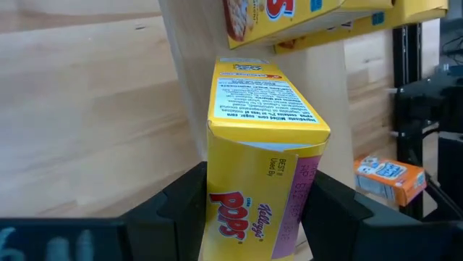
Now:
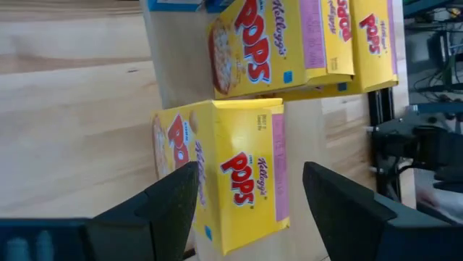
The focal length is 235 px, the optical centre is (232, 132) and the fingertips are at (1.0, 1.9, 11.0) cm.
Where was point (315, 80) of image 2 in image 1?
[350, 1]
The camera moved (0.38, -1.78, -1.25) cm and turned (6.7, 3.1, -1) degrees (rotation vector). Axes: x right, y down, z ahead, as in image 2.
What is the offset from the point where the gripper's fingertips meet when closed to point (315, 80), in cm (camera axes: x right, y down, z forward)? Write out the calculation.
Match in image 1: (350, 1)
Lens distortion: small
Corrected for the turn = (350, 1) rotated by (-6.7, -3.1, 1) degrees = (331, 39)
Shift in y = 39 - 80 = -41 px
Pixels from centre = 39 - 132 = -93 px
Depth = (focal length × move down - pixels from centre × move ahead) / shift = (235 × (-1.78) - (-93) × (-1.25)) / (-41) = (-418.3 - 116.25) / (-41) = -534.55 / (-41) = 13.0 cm
Right of the camera = (x - centre x) × depth / focal length = (315 - 232) × 13.0 / 235 = 4.6 cm
Down from the camera = (y - centre y) × depth / focal length = (80 - 132) × 13.0 / 235 = -2.9 cm
From the fingertips = (right, down, depth) - fingertips = (4.6, -2.9, 13.0) - (1.0, 1.9, 11.0) = (3.6, -4.8, 2.0) cm
Between the fingers? no
